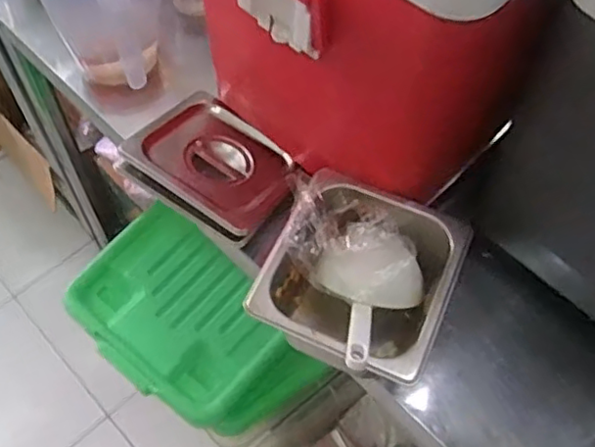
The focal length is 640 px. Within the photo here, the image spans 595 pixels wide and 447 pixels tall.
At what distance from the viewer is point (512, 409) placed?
62.4cm

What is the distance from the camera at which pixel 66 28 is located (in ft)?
2.524

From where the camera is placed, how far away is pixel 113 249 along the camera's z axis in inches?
44.77

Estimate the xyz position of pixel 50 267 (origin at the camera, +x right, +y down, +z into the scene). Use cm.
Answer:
(-64.3, 11.3, 163.5)

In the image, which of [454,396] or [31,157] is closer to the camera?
[454,396]

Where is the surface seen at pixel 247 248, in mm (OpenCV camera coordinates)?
(-56, 28, 704)

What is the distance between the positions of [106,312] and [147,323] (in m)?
0.074

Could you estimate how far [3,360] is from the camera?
1506 mm

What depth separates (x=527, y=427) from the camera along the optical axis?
61.6cm

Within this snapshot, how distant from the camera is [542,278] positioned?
656 mm

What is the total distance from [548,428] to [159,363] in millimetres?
610

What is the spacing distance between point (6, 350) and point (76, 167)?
56.7 cm

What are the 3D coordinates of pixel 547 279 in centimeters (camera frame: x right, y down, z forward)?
(25.0, 5.6, 65.2)

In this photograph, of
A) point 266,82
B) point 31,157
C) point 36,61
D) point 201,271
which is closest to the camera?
point 266,82

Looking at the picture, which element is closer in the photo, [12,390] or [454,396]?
[454,396]

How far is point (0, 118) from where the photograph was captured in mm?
1452

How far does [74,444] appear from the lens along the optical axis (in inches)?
56.23

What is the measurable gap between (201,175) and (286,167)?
0.108 m

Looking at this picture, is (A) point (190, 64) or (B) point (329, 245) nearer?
(B) point (329, 245)

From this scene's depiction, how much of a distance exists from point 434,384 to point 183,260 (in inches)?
24.32

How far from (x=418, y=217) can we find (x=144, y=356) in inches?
23.28

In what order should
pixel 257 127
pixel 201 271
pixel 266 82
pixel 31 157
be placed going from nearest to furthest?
pixel 266 82
pixel 257 127
pixel 201 271
pixel 31 157

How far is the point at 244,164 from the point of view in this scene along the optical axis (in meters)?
0.736
